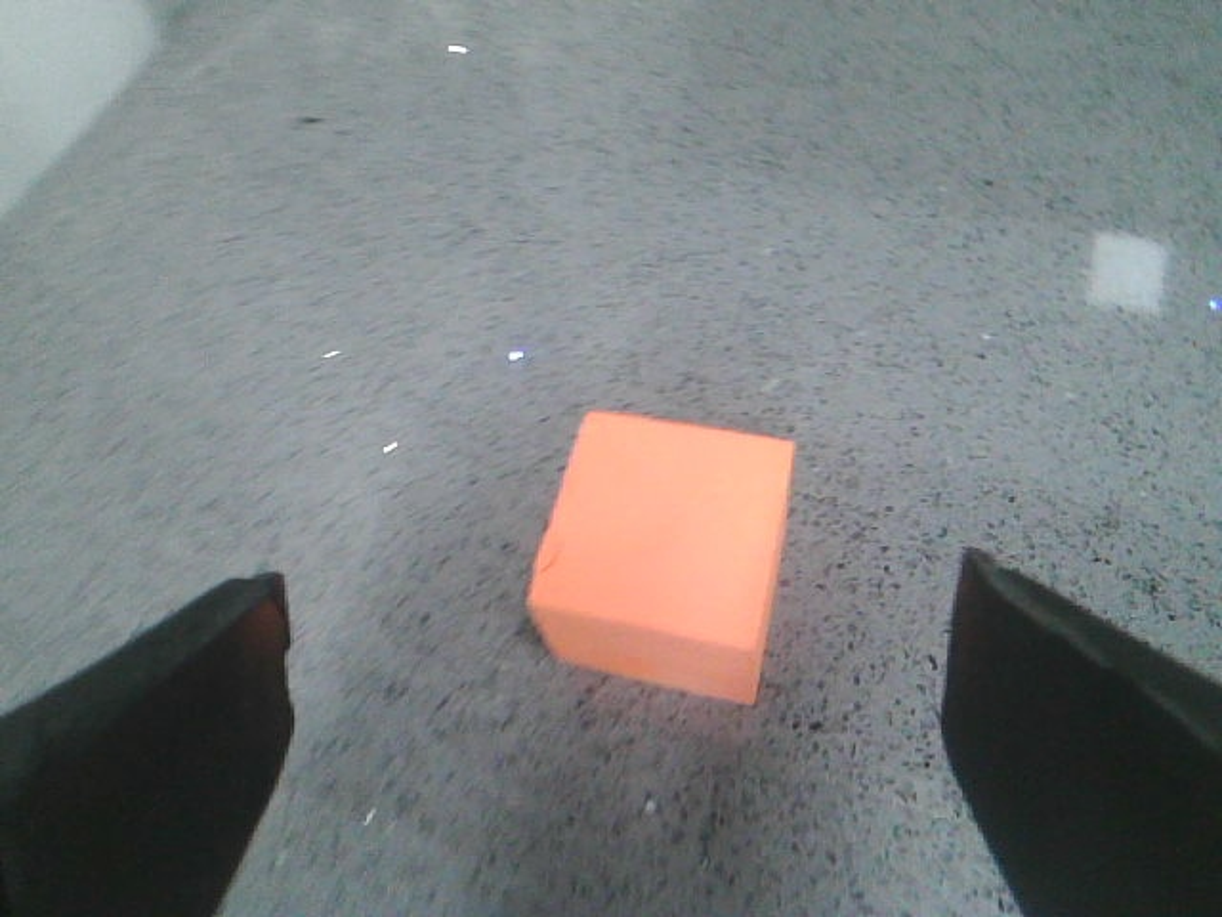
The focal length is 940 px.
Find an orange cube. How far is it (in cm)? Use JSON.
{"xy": [659, 553], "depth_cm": 24.6}
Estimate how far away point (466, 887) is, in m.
0.261
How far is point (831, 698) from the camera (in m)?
0.276
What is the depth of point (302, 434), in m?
0.337
